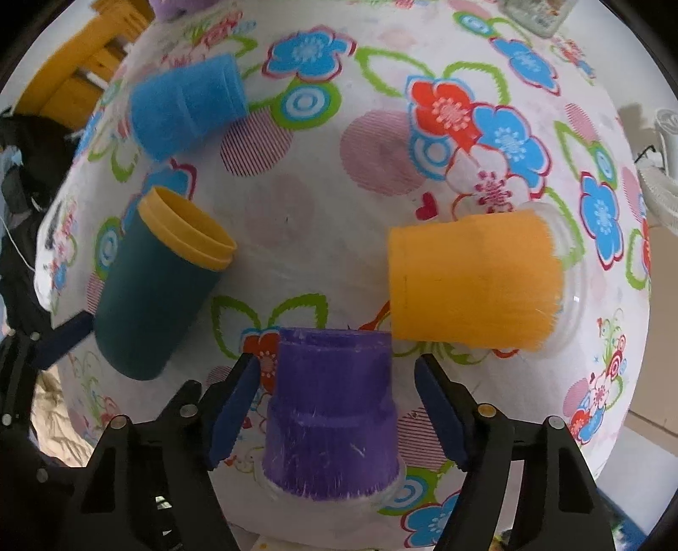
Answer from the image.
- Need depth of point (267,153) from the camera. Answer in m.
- approx. 0.151m
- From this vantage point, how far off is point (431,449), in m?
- approx. 0.145m
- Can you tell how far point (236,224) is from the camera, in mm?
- approx. 153mm
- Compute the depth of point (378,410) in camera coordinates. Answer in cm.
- approx. 10.3cm
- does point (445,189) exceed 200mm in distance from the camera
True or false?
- false
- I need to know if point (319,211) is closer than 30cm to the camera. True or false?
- true
